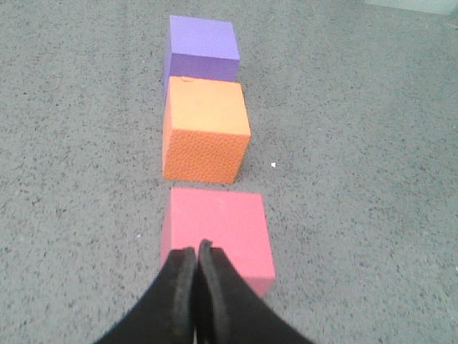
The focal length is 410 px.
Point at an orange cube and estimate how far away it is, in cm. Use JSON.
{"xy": [207, 128], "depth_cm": 29.6}
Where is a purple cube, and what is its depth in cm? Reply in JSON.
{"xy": [201, 46], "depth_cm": 36.2}
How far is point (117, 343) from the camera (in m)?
0.070
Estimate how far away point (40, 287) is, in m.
0.263
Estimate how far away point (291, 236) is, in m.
0.321
